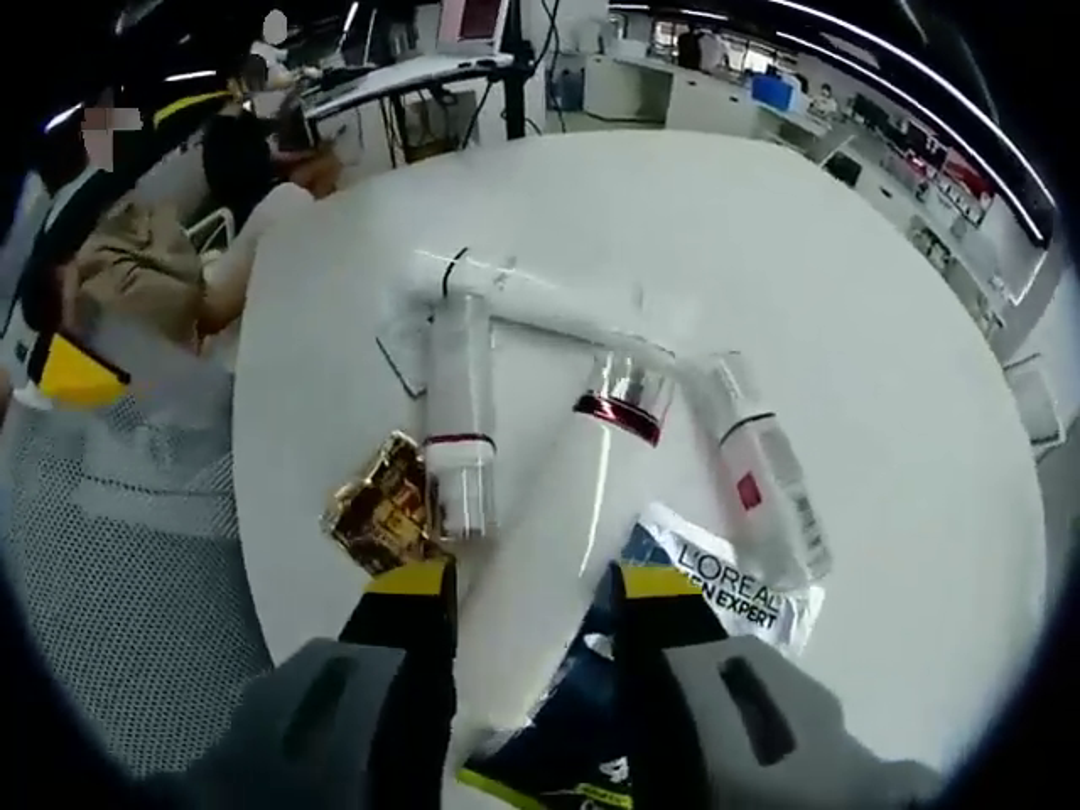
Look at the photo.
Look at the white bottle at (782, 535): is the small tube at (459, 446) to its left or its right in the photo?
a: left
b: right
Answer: a
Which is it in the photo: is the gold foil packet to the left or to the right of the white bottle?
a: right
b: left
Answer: b
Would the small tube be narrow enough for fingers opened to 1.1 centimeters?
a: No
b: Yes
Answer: a
